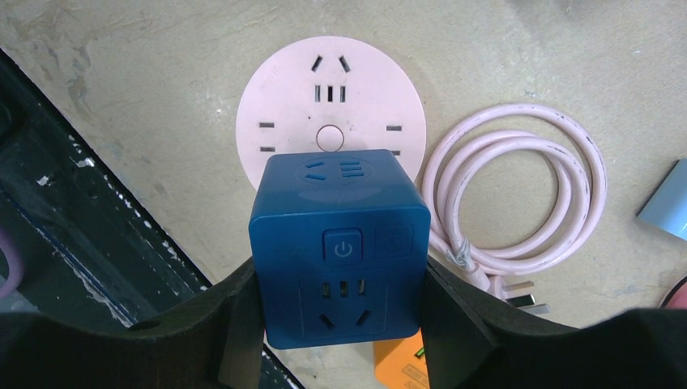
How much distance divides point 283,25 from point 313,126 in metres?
0.06

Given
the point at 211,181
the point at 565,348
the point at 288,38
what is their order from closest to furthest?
the point at 565,348 → the point at 288,38 → the point at 211,181

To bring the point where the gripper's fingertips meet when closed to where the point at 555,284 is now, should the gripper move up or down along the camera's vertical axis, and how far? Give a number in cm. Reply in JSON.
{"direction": "down", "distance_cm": 3.1}

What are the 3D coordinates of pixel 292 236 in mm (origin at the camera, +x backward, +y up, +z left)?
(-109, -11, 18)

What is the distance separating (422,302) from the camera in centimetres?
11.8

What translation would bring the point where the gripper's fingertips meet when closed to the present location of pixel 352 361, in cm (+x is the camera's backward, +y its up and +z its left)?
(-11.1, -9.4, -0.3)

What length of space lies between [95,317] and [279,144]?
0.630ft

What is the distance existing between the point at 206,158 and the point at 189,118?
2.5cm

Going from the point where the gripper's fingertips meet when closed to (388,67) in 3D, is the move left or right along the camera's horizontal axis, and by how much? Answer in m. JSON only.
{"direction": "right", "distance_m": 0.021}

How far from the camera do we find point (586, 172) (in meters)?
0.21

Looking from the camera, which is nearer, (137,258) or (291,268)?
(291,268)

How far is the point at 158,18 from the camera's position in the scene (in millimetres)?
196

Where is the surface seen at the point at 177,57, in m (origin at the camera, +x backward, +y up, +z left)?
(-0.202, 0.082, 0.100)

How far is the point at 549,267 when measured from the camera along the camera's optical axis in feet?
0.74

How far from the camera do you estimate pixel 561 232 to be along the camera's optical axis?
8.75 inches

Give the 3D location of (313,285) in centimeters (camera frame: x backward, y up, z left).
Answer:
(-11.6, -2.8, 1.2)

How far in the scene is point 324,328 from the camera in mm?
124

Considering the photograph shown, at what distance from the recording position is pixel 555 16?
0.19m

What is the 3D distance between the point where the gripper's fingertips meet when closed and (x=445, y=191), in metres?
0.09

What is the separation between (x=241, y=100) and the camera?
0.18m

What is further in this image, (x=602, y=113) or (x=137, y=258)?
(x=137, y=258)

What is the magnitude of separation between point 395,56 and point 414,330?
146 millimetres

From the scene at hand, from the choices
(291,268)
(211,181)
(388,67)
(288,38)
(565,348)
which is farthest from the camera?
(211,181)

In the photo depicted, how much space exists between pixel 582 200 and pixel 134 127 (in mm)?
275

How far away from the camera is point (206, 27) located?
19.7 cm

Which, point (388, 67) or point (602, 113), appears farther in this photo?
point (602, 113)
